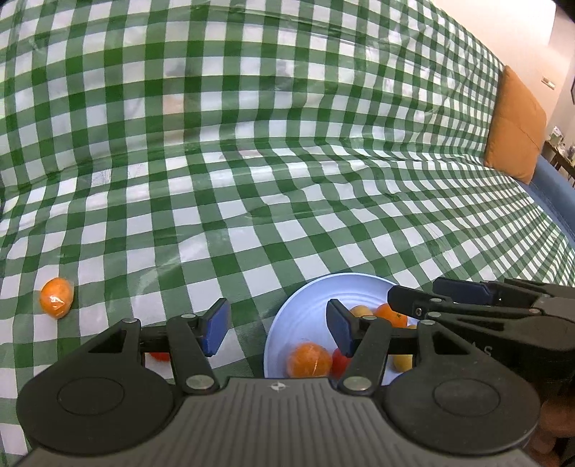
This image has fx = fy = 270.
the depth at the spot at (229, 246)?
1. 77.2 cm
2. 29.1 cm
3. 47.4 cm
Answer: 2.
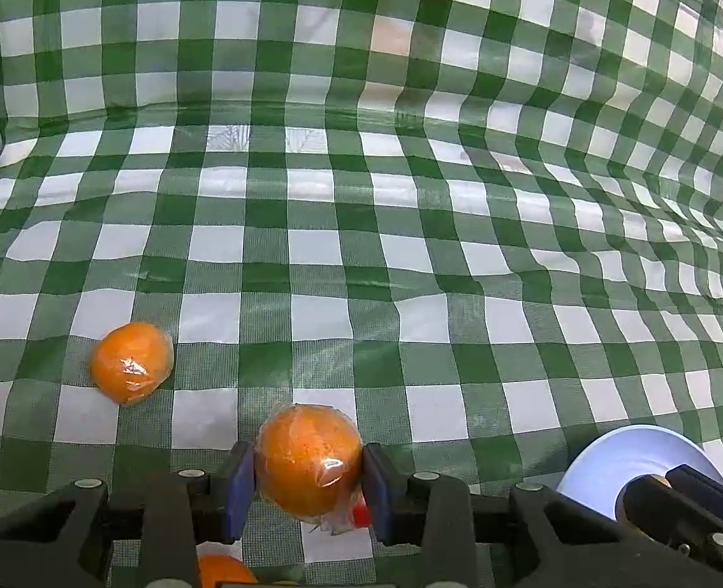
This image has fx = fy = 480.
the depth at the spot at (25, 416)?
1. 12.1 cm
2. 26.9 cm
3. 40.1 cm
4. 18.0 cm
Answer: 4.
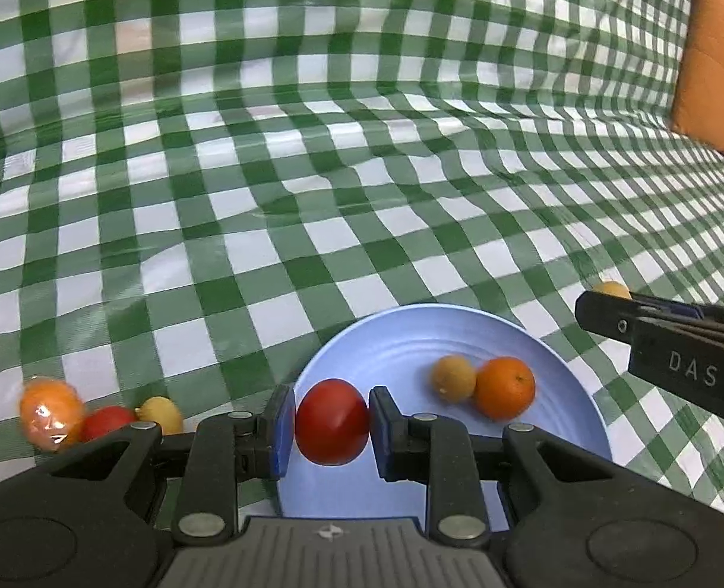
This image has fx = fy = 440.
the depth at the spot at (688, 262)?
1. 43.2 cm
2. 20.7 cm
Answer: 1.
